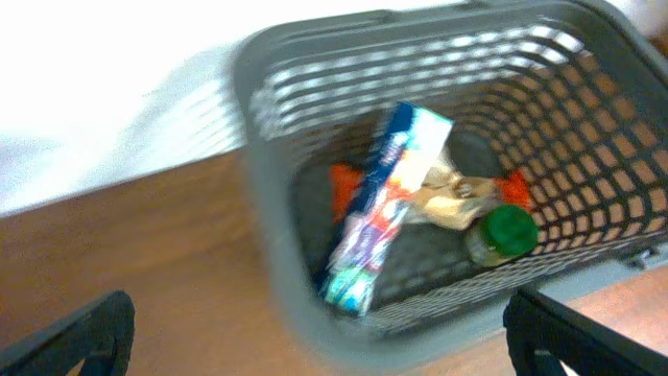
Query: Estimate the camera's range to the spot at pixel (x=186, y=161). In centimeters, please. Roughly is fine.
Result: 55
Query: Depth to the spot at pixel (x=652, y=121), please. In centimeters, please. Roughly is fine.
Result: 36
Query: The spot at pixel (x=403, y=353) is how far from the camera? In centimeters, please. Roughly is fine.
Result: 22
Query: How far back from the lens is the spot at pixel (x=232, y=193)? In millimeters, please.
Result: 544
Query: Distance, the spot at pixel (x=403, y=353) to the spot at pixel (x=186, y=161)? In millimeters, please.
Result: 465
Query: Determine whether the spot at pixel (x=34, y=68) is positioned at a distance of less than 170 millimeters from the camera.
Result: no
